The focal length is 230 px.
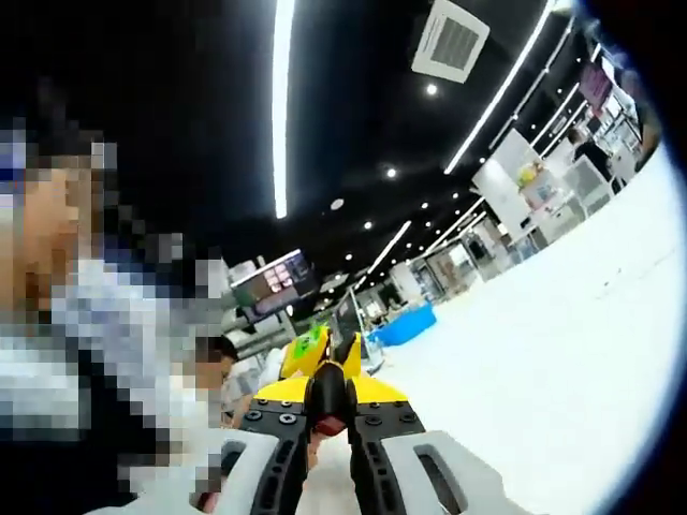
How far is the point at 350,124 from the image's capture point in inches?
96.11

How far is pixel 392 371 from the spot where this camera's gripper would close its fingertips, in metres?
0.486

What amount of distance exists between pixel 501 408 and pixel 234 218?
3440 millimetres

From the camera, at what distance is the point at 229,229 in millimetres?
3169

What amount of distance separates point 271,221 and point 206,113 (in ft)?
6.828

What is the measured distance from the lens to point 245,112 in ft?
5.683

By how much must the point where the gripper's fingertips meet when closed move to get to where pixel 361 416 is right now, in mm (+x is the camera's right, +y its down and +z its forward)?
(-1, 3, -52)

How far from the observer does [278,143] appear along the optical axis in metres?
1.913

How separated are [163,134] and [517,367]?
2733mm

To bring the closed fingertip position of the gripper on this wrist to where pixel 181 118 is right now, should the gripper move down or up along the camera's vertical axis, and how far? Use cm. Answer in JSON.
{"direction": "up", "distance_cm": 151.2}

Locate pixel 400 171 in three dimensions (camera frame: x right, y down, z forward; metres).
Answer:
(1.162, -1.749, 3.627)

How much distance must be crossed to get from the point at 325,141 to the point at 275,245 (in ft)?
7.139

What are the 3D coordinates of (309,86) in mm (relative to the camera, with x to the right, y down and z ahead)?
(-265, -1901, 1766)

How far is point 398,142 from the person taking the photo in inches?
117.32

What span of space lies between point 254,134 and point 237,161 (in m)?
0.397

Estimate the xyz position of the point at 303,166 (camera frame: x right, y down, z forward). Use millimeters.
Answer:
(-432, -1385, 2806)

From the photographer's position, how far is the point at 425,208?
5156 mm

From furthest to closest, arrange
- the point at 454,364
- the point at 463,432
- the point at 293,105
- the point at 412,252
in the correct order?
the point at 412,252, the point at 293,105, the point at 454,364, the point at 463,432

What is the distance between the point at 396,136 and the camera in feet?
9.402

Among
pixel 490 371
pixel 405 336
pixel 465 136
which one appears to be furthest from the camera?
pixel 465 136

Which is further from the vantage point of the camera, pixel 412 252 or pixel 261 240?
pixel 412 252

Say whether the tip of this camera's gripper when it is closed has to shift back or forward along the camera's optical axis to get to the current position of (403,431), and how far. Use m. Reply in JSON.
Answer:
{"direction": "back", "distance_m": 0.063}

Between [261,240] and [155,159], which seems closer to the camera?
[155,159]

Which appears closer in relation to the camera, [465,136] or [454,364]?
[454,364]

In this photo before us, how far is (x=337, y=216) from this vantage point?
4.119 m

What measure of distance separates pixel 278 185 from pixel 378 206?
2446mm

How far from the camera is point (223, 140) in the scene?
191.3 centimetres
